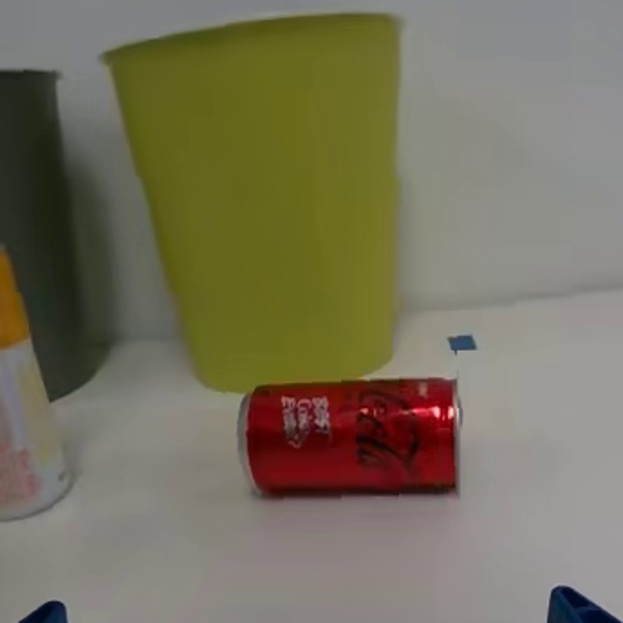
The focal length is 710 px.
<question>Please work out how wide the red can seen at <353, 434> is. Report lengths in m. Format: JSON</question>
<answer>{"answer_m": 0.055}</answer>
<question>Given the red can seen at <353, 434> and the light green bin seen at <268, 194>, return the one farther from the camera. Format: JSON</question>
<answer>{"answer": "light green bin"}</answer>
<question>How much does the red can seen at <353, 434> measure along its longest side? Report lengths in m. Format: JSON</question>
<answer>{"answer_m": 0.102}</answer>
